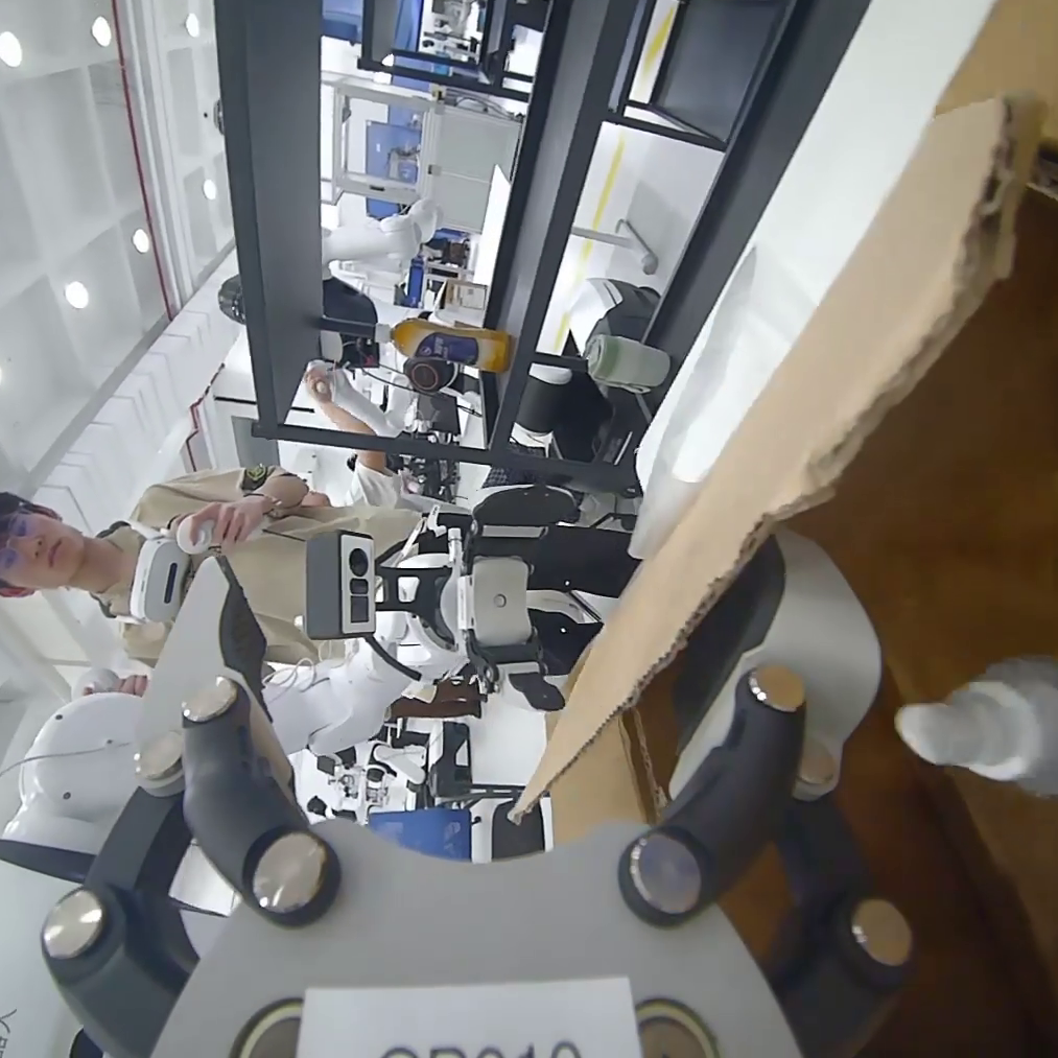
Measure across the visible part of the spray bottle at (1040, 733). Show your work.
Actual size ≈ 3.6 cm
Endpoints: (1040, 658), (1040, 796)
Size in pixels = 796 - 658 = 138 px
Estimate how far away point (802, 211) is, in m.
0.36
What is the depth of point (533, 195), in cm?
66.5
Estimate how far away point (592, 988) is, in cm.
5.1
